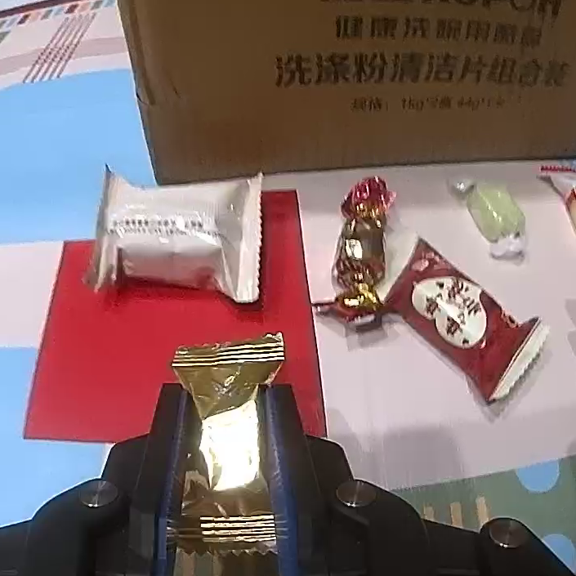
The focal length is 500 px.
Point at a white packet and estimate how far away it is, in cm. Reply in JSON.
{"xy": [179, 240], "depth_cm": 16.4}
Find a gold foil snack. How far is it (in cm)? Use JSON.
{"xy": [228, 440], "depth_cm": 11.3}
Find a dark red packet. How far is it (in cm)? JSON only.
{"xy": [465, 318], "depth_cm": 14.1}
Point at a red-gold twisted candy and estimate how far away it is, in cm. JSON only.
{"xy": [359, 248], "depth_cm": 16.3}
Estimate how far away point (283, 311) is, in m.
0.170
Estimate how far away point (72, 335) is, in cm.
17.0
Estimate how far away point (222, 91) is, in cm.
17.6
